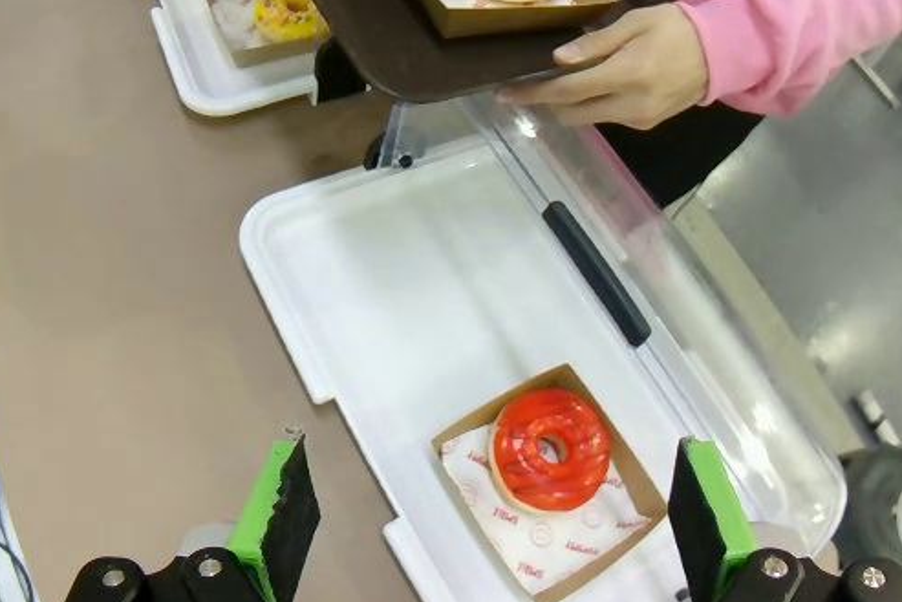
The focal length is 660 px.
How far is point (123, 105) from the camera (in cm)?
57.2
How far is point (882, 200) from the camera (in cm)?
230.5
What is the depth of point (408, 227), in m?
0.57
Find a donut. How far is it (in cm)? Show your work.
Pixel: (536, 482)
Edges: (549, 390), (549, 511)
Size in the image = 511 - 390 = 121 px
True size ≈ 8.9 cm
Depth = focal length · true size / size in the image = 660 · 8.9 / 121 = 48.5 cm
